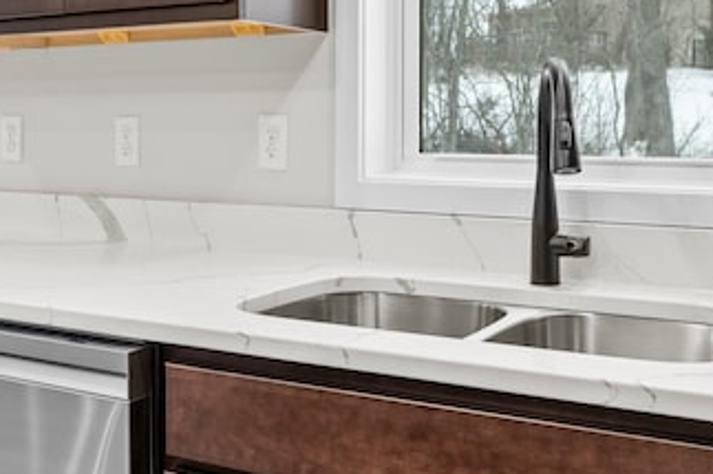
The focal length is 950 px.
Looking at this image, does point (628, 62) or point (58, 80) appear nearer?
point (628, 62)

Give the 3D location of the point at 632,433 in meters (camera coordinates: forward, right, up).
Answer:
(1.08, 0.31, -0.22)

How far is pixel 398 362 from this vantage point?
47.4 inches

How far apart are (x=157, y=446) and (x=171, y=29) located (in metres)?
0.93

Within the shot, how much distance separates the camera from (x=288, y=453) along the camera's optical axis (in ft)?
4.31

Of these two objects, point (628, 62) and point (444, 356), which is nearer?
point (444, 356)

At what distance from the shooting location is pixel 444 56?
200 cm

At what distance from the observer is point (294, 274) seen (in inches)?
71.1

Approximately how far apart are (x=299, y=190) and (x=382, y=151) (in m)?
0.20

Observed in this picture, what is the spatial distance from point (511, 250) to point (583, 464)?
73 centimetres

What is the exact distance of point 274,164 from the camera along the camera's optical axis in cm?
208

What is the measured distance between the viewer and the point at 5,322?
1.58 metres

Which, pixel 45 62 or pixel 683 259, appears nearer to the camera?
pixel 683 259

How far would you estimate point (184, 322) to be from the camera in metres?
1.39

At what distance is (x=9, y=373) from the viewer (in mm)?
1536

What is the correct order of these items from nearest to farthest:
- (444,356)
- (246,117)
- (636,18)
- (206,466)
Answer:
(444,356), (206,466), (636,18), (246,117)

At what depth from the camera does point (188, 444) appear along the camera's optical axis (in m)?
1.41

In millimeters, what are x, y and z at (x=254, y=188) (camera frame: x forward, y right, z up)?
(2117, -224, 110)

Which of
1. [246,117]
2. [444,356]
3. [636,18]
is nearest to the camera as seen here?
[444,356]

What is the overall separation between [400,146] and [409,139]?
2 cm

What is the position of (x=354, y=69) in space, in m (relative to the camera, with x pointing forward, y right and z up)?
(1.95, 0.00, 0.35)

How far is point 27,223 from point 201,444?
1.26 m

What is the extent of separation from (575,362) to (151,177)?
1.38 metres
